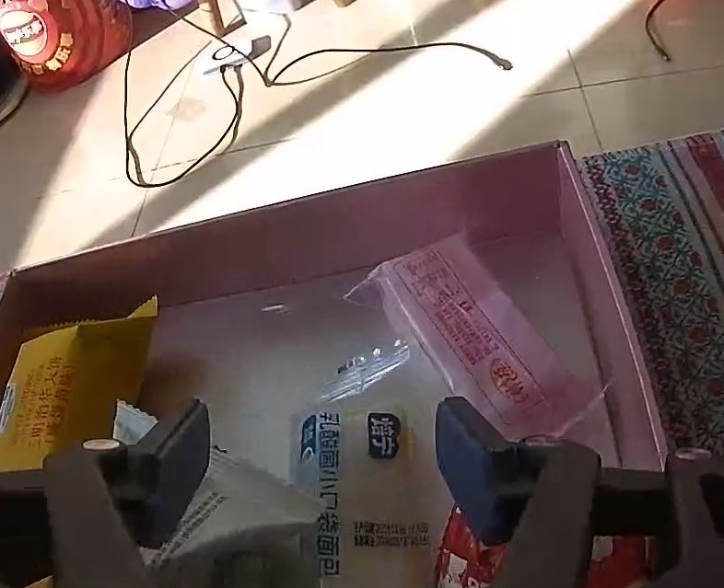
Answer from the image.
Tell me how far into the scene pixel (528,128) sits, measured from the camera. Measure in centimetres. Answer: 78.9 centimetres.
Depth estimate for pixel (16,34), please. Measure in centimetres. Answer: 108.6 centimetres.
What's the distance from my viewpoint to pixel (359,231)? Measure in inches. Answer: 10.8 inches.
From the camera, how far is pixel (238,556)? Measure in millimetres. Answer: 175 millimetres.
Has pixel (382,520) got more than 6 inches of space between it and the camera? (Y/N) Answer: Y.
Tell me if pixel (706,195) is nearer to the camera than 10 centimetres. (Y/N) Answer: N.
